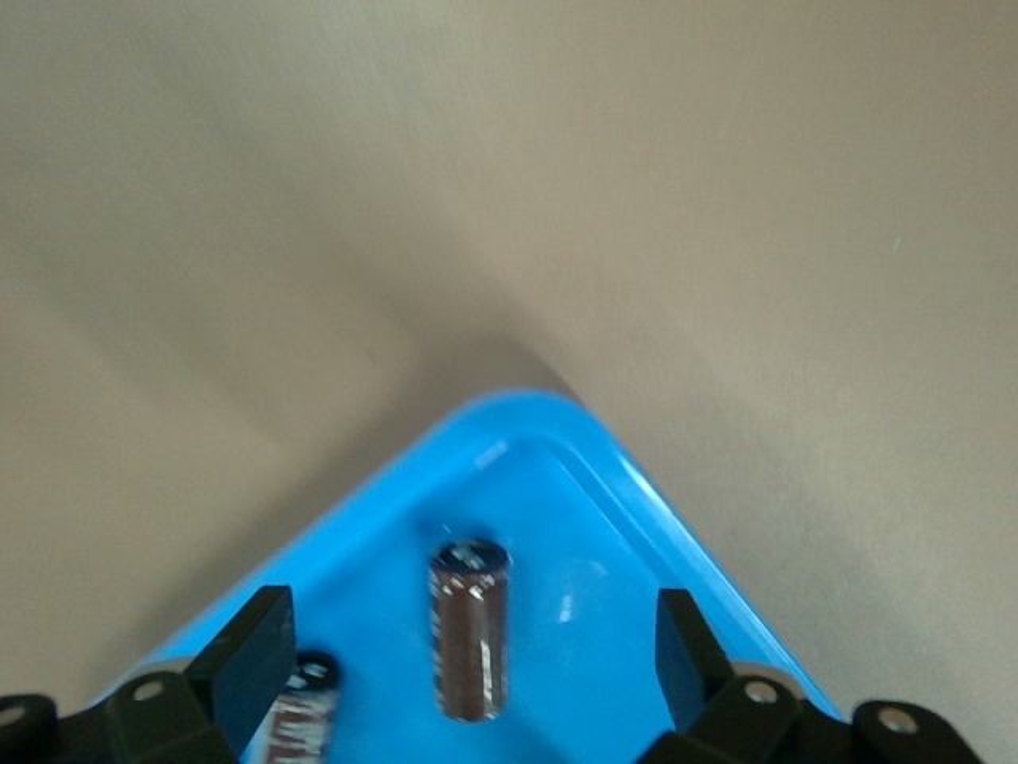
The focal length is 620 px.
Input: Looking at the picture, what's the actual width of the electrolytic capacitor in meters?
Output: 0.028 meters.
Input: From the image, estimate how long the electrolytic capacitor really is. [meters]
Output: 0.065 meters.
